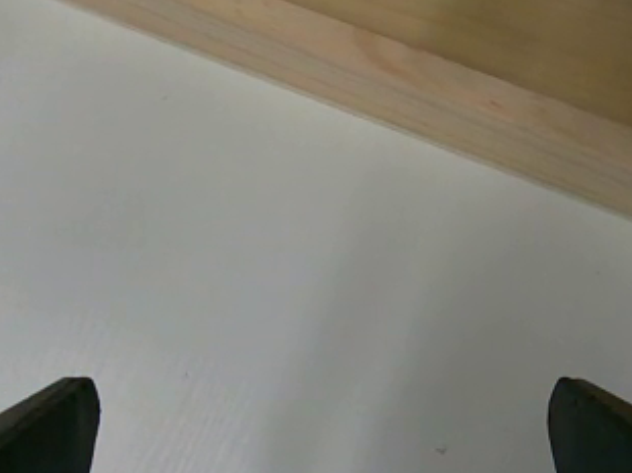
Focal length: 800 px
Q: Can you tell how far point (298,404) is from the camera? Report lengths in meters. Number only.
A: 0.350
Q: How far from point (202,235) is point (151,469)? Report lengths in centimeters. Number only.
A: 10.9
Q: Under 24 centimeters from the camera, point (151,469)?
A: no
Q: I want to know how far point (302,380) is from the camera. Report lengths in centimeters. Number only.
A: 35.2
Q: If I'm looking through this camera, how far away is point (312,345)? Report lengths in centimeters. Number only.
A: 35.6
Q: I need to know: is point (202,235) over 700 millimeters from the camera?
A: no
